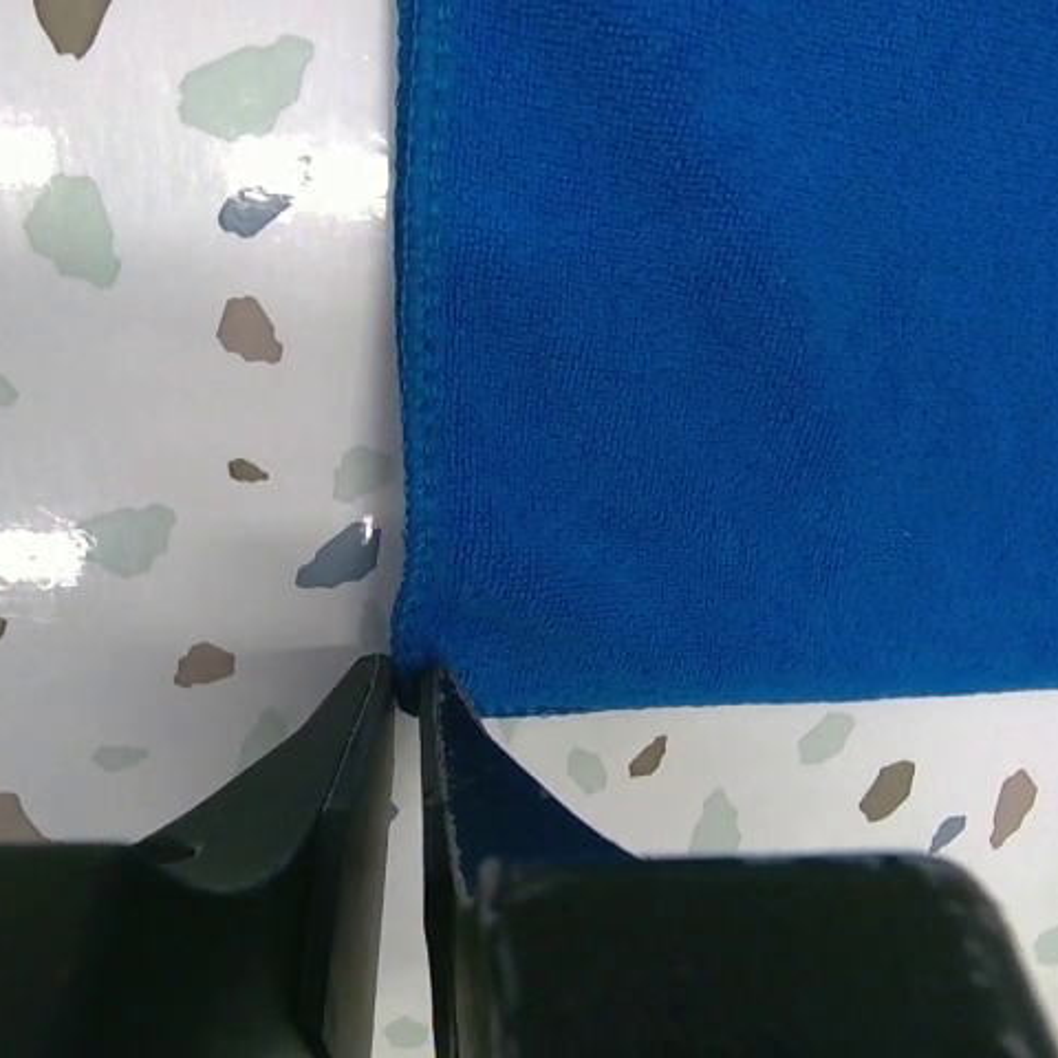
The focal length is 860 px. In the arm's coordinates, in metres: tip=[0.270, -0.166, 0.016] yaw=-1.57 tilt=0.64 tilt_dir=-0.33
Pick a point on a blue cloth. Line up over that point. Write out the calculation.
Blue cloth: at (774, 281)
Where the gripper would land: (405, 677)
Offset right in the picture ≈ 0.064 m
Offset up in the picture ≈ 0.067 m
Picture right, in the arm's axes = (cos(yaw), sin(yaw)) = (cos(-1.57), sin(-1.57)) = (0.001, -1.000)
Picture up, in the arm's axes = (-sin(yaw), cos(yaw)) = (1.000, 0.001)
Move = offset right × picture right + offset up × picture up = 0.064 × (0.001, -1.000) + 0.067 × (1.000, 0.001) = (0.067, -0.064) m
Target = tip + move = (0.270, -0.166) + (0.067, -0.064) = (0.337, -0.230) m
Length of the move = √(0.067² + (-0.064)²) = 0.093 m
Lined up already (within 0.02 m)? 0.093 ≥ 0.02, so no
